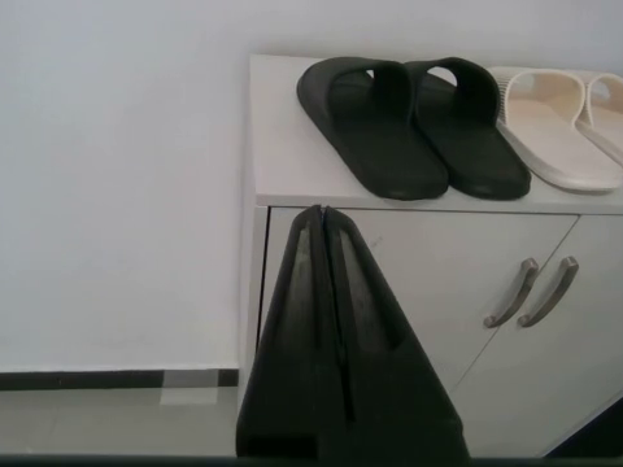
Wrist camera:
As the crow flies, the black slippers near (413, 123) to point (569, 221) is 150 millimeters.
The direct distance between the handles near (523, 287) and the white slippers near (595, 123) works out to 182 millimeters.
Point (580, 278) is at a depth of 414 millimeters.
